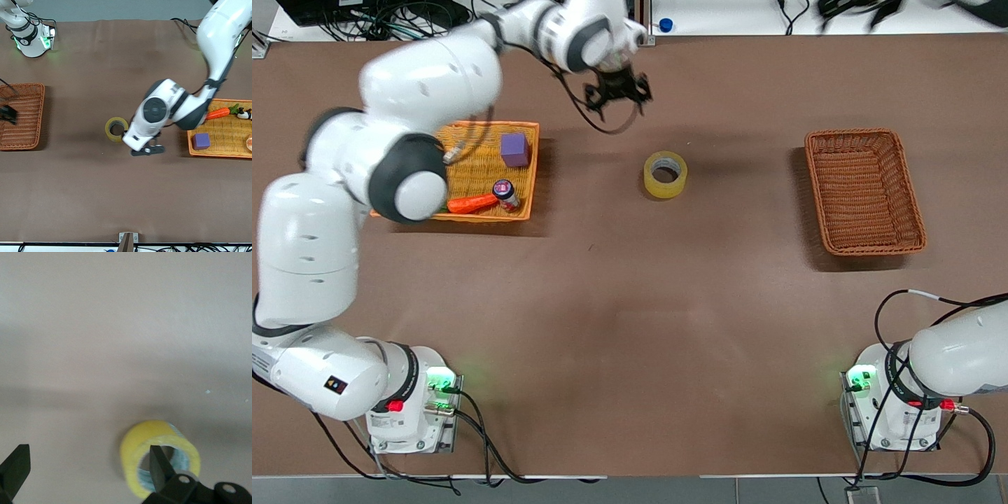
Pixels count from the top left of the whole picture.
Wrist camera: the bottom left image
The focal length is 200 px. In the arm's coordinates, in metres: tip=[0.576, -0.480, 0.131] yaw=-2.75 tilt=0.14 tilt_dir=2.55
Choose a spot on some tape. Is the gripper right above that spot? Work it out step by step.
Tape: pixel (142, 447)
Going straight down, the gripper lands at: (87, 403)
Gap right in the picture ≈ 0.070 m
Gap up in the picture ≈ -0.050 m
Picture right, in the arm's axes = (cos(yaw), sin(yaw)) = (cos(-2.75), sin(-2.75)) = (-0.924, -0.382)
Picture up, in the arm's axes = (-sin(yaw), cos(yaw)) = (0.382, -0.924)
Move = gap right × picture right + gap up × picture up = 0.070 × (-0.924, -0.382) + (-0.050) × (0.382, -0.924) = (-0.084, 0.019) m
Target = tip + move = (0.576, -0.480) + (-0.084, 0.019) = (0.492, -0.461) m
Length of the move = √((-0.084)² + 0.019²) = 0.086 m
Lined up (within 0.02 m)? 0.086 ≥ 0.02, so no
